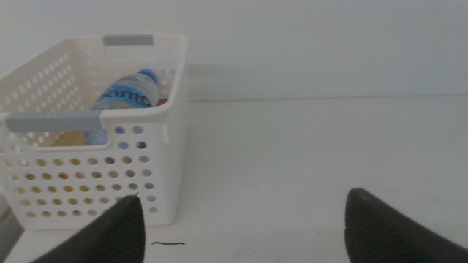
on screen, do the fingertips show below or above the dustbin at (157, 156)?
In the picture, the fingertips are below the dustbin at (157, 156).

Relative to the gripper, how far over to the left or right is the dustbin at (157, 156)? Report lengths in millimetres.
Approximately 73 mm to the left.

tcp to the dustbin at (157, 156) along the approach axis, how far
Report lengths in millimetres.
171 mm or so.

